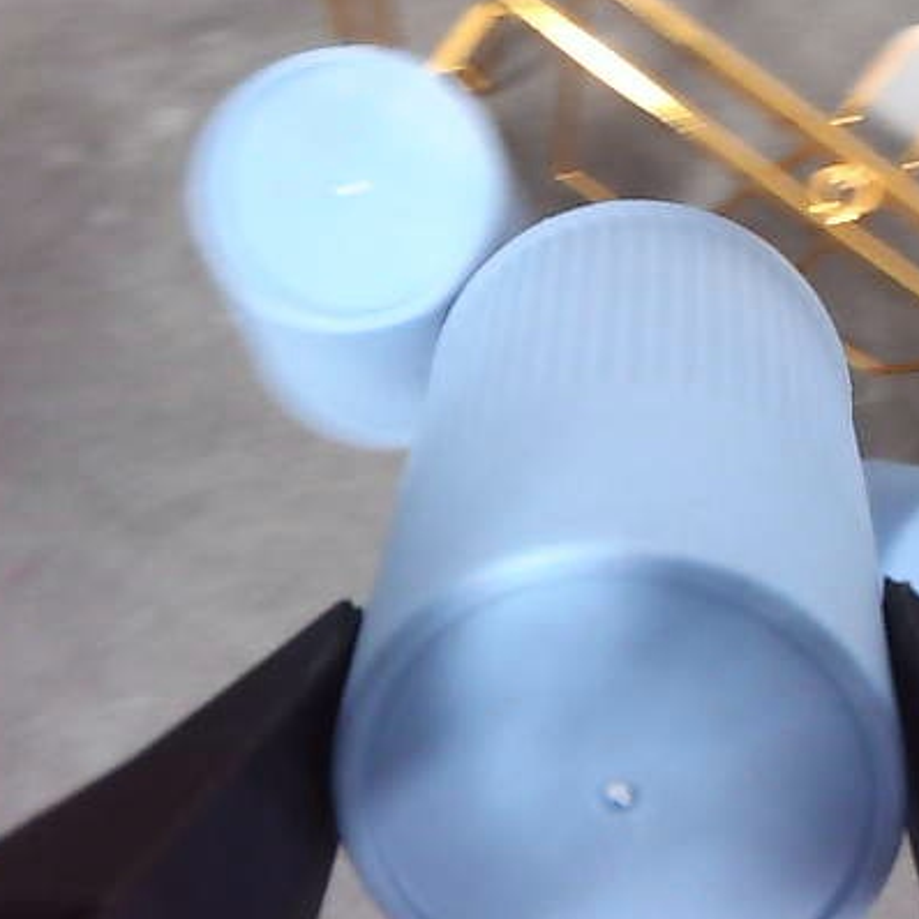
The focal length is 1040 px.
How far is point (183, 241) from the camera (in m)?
0.338
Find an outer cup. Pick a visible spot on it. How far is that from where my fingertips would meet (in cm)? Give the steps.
Where the fingertips would meet: at (622, 630), depth ~ 12.3 cm
Outer cup: at (619, 723), depth ~ 9.3 cm
Forward = object depth - fingertip depth = 9.3 - 12.3 = -3.0 cm
Right of the fingertips ~ 0.0 cm
Down from the fingertips ~ 0.1 cm
Distance = sqrt(forward**2 + right**2 + down**2) = sqrt((-3.0)**2 + 0.0**2 + 0.1**2) = 3.0 cm
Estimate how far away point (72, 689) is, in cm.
32.2
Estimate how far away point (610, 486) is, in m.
0.097
